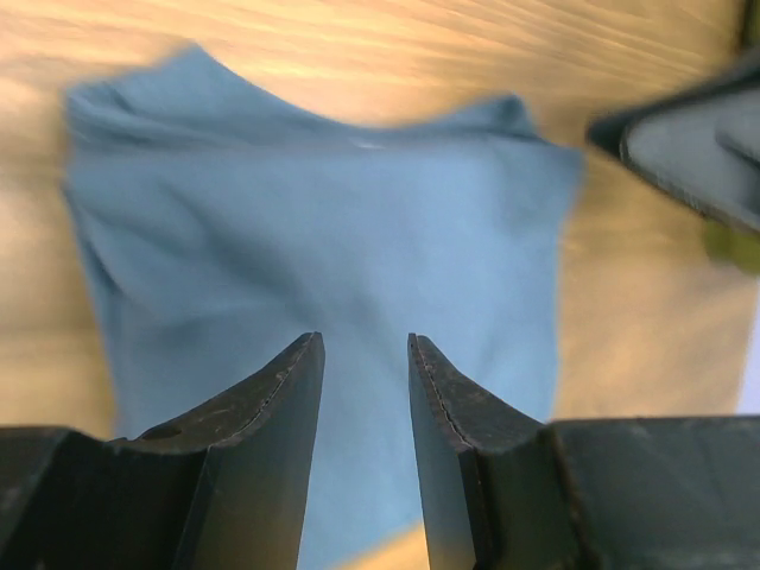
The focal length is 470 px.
Laterally, the blue cloth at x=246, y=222 lies away from the gripper tips by 4.9 cm left.
Along the gripper's pointing direction, the blue cloth lies ahead of the fingertips by 5.8 cm.
